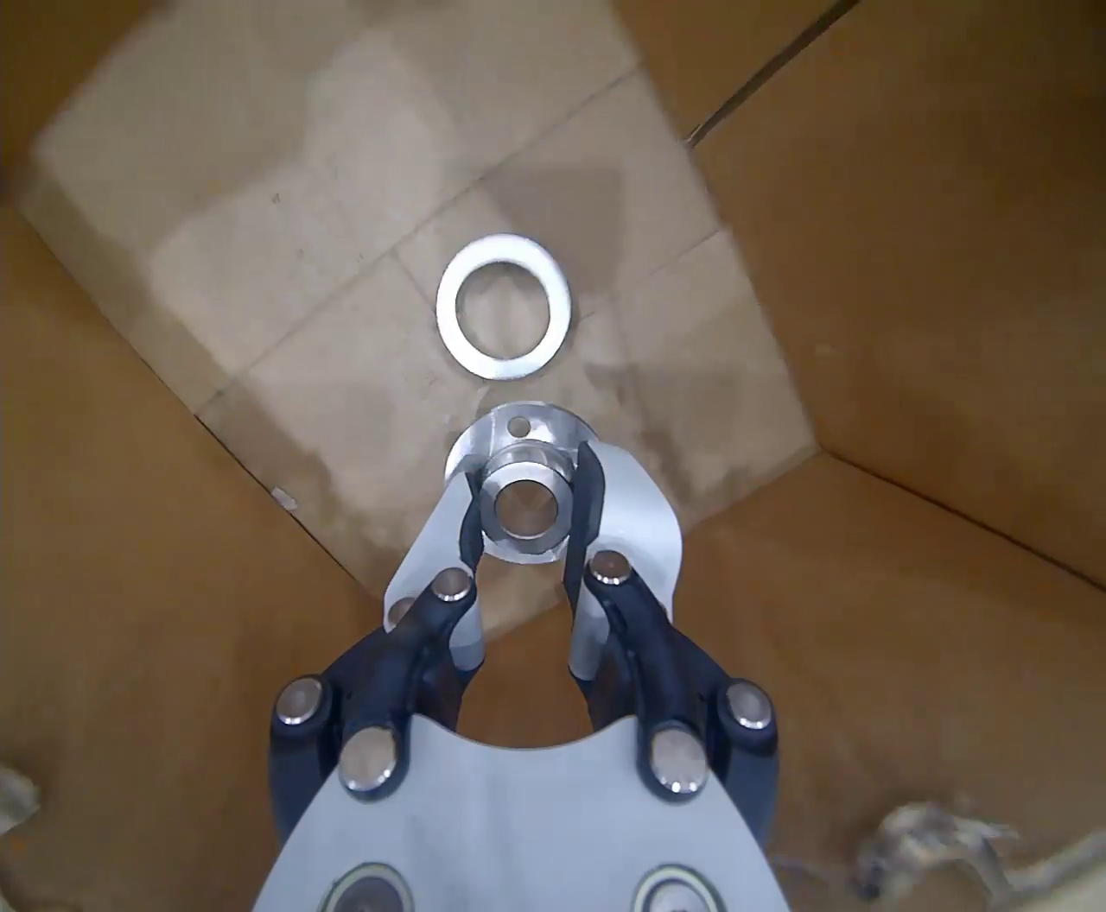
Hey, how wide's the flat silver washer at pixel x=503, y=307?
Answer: roughly 53 millimetres
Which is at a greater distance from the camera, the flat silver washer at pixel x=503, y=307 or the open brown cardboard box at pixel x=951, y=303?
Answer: the flat silver washer
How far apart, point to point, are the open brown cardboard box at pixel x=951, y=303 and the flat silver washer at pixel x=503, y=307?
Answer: roughly 139 millimetres
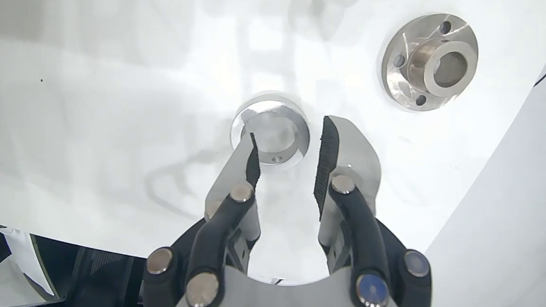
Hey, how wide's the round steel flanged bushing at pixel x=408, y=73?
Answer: roughly 51 millimetres
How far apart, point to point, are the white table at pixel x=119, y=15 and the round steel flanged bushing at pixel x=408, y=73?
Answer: roughly 173 millimetres
